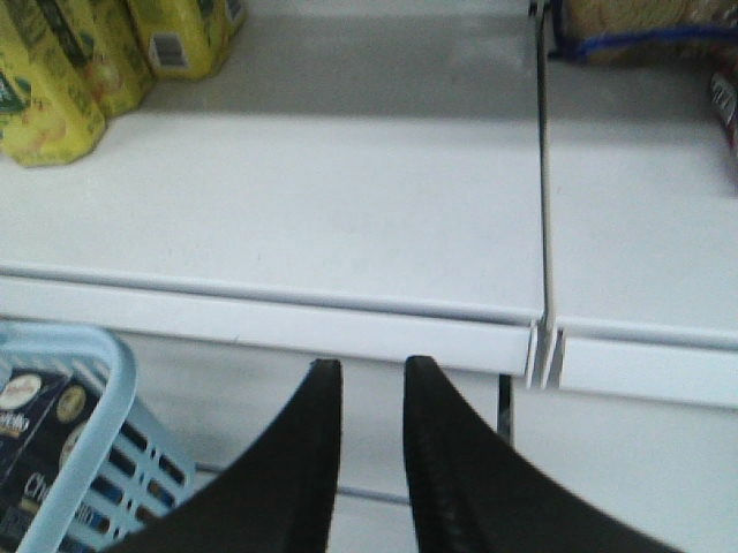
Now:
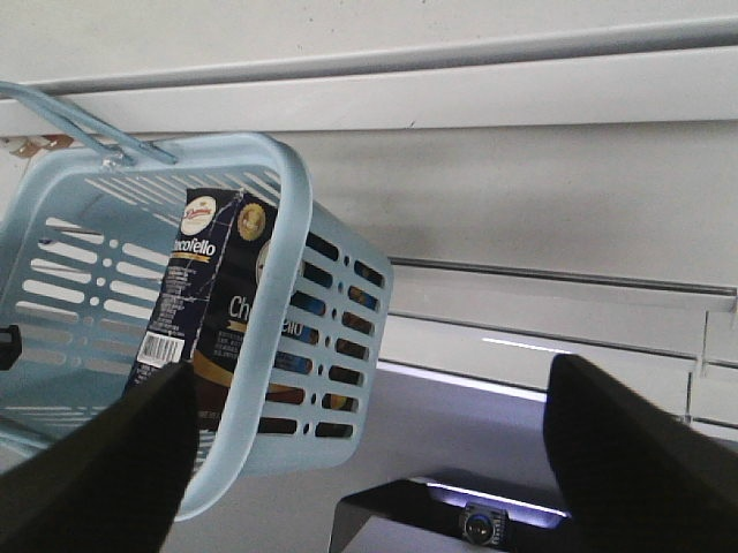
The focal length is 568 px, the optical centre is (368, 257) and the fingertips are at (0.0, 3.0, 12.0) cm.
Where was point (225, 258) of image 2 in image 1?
[35, 436]
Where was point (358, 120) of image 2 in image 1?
[189, 329]
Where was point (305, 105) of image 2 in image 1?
[145, 311]
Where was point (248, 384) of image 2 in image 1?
out of view
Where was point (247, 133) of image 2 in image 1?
[89, 327]
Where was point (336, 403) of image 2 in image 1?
out of view
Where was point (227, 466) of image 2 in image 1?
out of view
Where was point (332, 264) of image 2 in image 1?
[139, 455]
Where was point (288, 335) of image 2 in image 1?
[80, 521]
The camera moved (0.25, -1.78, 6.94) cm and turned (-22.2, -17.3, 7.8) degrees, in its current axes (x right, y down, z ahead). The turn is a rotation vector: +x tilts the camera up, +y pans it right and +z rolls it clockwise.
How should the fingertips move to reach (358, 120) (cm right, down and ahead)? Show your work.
In image 1: (189, 329)
Lens distortion: small
With the camera's turn undone = (189, 329) rotated by (22.2, 17.3, -7.8) degrees = (362, 118)
Shift in x = 362 - 358 = 4 px, too small to triangulate
Estimated depth ≈ 25.2 cm
Right of the camera = (x - centre x) · depth / focal length = (358 - 368) · 25.2 / 568 = -0.4 cm
Down from the camera = (y - centre y) · depth / focal length = (120 - 257) · 25.2 / 568 = -6.1 cm
From the fingertips = (right, down, depth) - fingertips = (-0.4, -6.1, 25.2) - (0.0, 3.0, 12.0) = (-0.4, -9.1, 13.2) cm
Is that point where the fingertips would close? no
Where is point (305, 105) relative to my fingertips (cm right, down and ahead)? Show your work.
In image 1: (145, 311)
Lens distortion: small, but the shift is too small to rely on once the turn is undone
Estimated depth ≈ 25.4 cm
Right of the camera = (x - centre x) · depth / focal length = (305 - 368) · 25.4 / 568 = -2.8 cm
Down from the camera = (y - centre y) · depth / focal length = (105 - 257) · 25.4 / 568 = -6.8 cm
From the fingertips = (right, down, depth) - fingertips = (-2.8, -6.8, 25.4) - (0.0, 3.0, 12.0) = (-2.8, -9.8, 13.4) cm
Is that point where the fingertips would close? no
